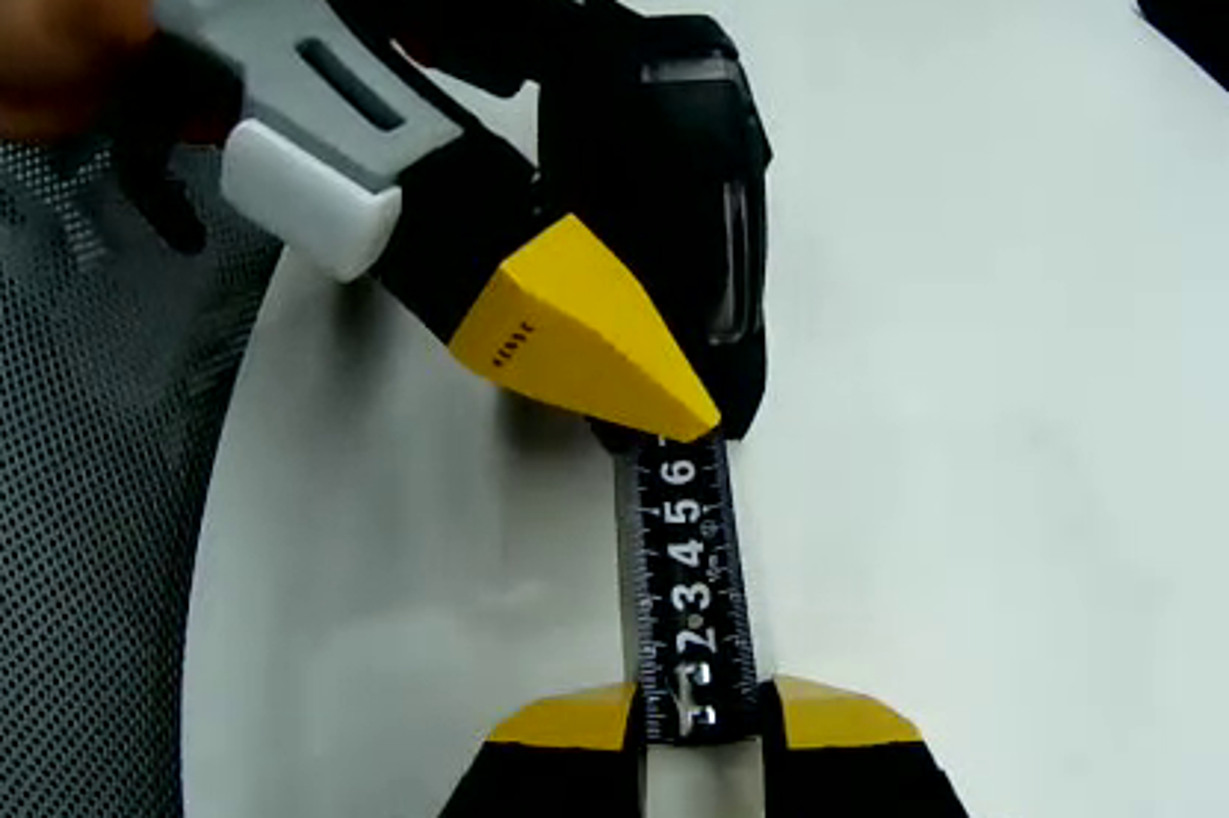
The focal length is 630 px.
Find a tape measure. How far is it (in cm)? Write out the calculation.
Location: (683, 595)
Edges: (623, 600), (743, 583)
Size in the image = sqrt((743 - 623)^2 + (600 - 583)^2) = 121 px
True size: about 2.5 cm
Depth = focal length * true size / size in the image = 630 * 2.5 / 121 = 13.0 cm
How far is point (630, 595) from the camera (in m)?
0.138
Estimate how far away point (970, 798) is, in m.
0.109
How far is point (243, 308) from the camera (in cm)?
20.0
